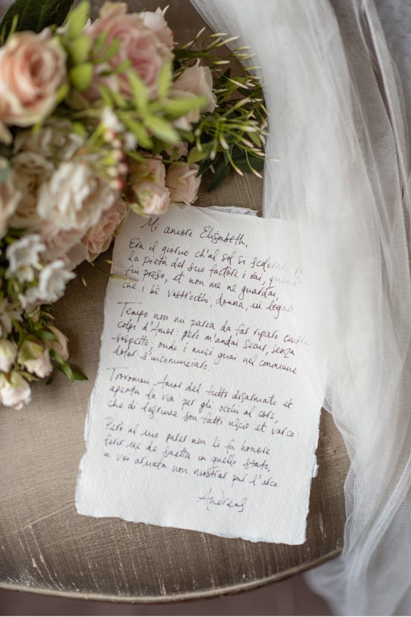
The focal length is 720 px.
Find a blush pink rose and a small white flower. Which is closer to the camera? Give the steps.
Blush pink rose: at (104, 230), depth ≈ 46.1 cm
Small white flower: at (24, 257), depth ≈ 41.1 cm
Compare the depths: 41.1 < 46.1
Answer: small white flower
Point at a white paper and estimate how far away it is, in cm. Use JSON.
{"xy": [204, 379], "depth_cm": 49.8}
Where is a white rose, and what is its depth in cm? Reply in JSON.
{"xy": [74, 197], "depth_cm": 39.1}
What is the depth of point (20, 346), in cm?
45.1
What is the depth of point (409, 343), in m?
0.493
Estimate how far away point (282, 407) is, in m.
0.494
